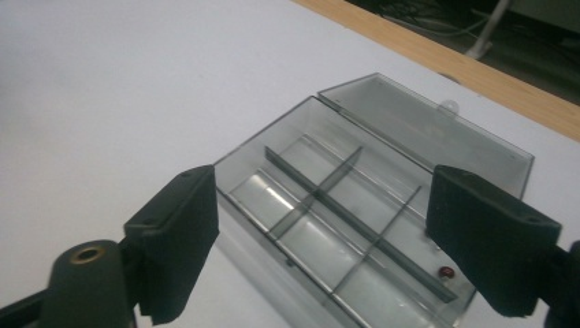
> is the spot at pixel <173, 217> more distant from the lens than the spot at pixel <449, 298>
No.
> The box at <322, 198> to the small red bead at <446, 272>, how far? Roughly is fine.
106 mm.
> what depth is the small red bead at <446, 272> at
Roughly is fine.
214 mm.
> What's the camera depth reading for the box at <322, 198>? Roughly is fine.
250 mm.
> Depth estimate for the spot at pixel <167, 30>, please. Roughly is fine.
411 mm.
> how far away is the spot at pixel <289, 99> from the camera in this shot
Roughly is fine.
332 mm.
